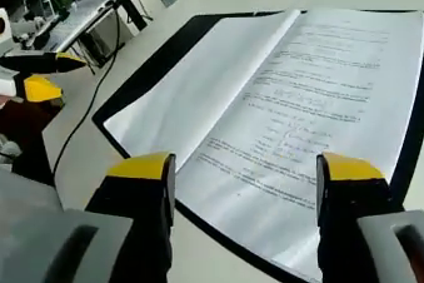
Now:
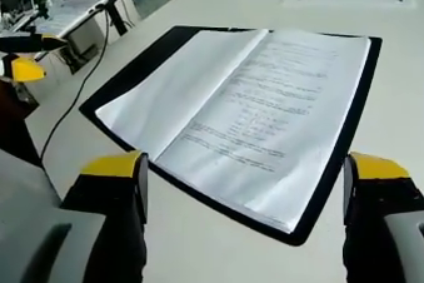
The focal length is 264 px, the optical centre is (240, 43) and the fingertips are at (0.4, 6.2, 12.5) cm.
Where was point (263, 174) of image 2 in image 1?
[300, 213]
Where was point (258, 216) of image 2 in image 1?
[293, 271]
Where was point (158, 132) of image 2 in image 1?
[172, 145]
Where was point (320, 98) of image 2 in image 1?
[373, 97]
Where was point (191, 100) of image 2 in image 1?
[214, 102]
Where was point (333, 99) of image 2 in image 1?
[389, 99]
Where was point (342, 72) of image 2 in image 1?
[396, 59]
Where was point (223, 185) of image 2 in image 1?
[248, 227]
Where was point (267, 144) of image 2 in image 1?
[305, 168]
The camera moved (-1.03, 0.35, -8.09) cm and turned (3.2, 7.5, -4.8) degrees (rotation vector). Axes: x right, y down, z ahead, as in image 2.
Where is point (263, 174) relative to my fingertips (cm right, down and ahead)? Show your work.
Match in image 1: (300, 213)
Lens distortion: too large to triangulate
Depth by eye ~ 23.3 cm
Right of the camera ~ 2.2 cm
Down from the camera ~ 12.7 cm
From the fingertips = (right, down, depth) - fingertips = (2.2, 12.7, 23.3) - (0.4, 6.2, 12.5) = (1.8, 6.5, 10.8) cm
Would closing now pinch that exact spot? no
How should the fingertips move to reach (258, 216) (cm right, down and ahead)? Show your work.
Match in image 1: (293, 271)
Lens distortion: too large to triangulate
Depth by eye ~ 20.0 cm
Right of the camera ~ 1.6 cm
Down from the camera ~ 15.4 cm
From the fingertips = (right, down, depth) - fingertips = (1.6, 15.4, 20.0) - (0.4, 6.2, 12.5) = (1.2, 9.2, 7.5) cm
Would closing now pinch that exact spot? no
